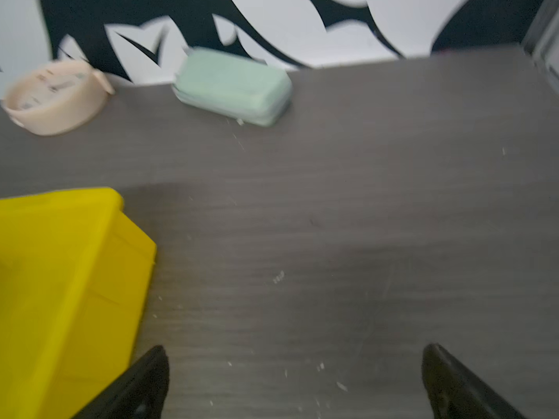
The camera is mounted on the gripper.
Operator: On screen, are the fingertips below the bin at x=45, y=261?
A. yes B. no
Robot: A. yes
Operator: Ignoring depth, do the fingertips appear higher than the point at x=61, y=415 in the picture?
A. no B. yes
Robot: B. yes
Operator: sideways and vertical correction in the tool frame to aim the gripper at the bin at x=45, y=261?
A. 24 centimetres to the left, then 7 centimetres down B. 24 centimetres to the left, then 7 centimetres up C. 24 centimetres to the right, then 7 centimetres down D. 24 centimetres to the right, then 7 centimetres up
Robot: A. 24 centimetres to the left, then 7 centimetres down
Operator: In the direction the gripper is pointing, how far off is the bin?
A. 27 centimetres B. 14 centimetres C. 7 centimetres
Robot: B. 14 centimetres
